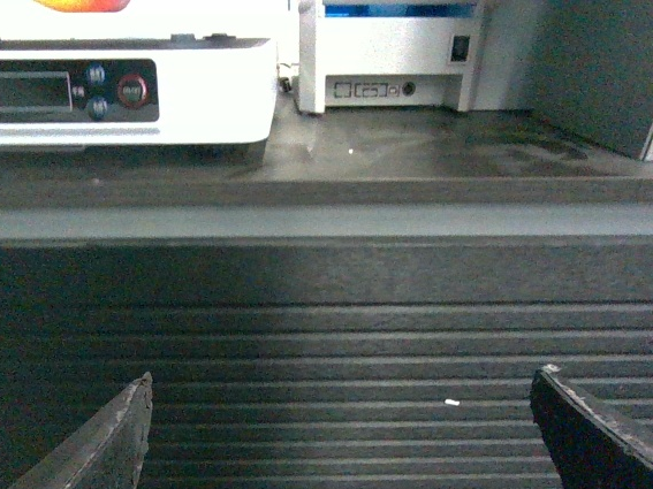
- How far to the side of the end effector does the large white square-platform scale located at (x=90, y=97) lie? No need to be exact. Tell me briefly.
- Just about 0.13 metres left.
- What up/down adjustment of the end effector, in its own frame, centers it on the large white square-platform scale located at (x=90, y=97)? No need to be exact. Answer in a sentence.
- Move 0.03 metres up.
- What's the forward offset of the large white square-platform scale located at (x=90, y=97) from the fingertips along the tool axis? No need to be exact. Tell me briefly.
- Roughly 0.22 metres.
